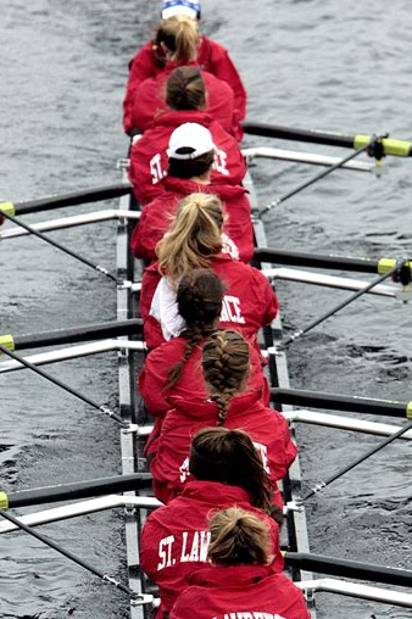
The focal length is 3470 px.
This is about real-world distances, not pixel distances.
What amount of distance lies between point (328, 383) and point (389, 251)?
13.8ft

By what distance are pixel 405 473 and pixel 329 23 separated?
605 inches

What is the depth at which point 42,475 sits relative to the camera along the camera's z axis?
21.4 meters

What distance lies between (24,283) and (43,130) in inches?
223

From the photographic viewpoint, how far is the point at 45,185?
29.6 meters

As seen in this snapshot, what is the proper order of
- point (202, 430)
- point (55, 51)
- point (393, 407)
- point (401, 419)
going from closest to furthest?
point (202, 430), point (393, 407), point (401, 419), point (55, 51)

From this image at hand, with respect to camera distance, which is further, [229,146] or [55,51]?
[55,51]

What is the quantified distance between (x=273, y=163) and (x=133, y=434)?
11.2 m

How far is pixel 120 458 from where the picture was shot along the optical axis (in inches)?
849

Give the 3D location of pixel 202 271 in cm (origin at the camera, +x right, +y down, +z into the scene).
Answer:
(-1, -18, 1624)

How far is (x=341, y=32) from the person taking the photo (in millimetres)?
36104

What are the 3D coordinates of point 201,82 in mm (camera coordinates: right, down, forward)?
(-26, -1366, 20879)

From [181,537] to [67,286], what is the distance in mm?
11415

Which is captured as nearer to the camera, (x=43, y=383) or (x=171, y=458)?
(x=171, y=458)

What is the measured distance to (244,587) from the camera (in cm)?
1333

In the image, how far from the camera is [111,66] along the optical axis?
34.2 metres

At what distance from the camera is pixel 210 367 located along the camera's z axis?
15295mm

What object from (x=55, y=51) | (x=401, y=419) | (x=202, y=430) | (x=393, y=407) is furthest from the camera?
(x=55, y=51)

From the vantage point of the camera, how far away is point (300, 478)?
18.9 metres

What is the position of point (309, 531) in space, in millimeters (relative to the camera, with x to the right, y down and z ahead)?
(600, 1295, 20188)

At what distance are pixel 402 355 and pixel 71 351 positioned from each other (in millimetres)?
4704

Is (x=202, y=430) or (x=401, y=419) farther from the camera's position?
(x=401, y=419)

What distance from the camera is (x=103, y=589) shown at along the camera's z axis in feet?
62.9
